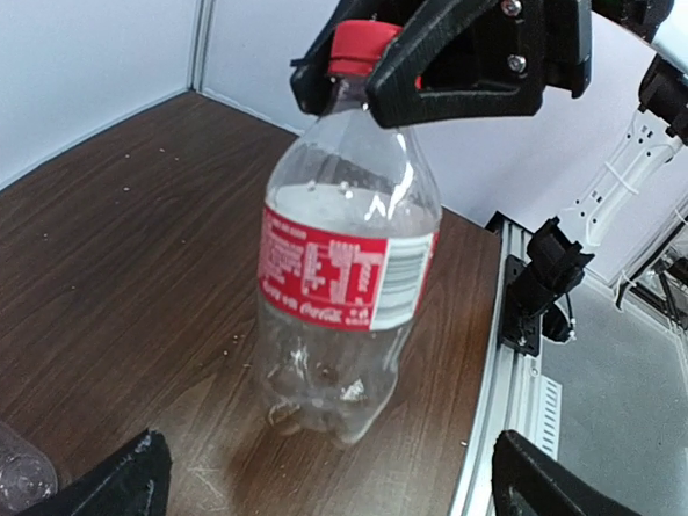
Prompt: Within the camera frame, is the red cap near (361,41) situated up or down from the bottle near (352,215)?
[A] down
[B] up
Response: [B] up

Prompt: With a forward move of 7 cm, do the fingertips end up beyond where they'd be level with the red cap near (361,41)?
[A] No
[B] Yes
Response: [B] Yes

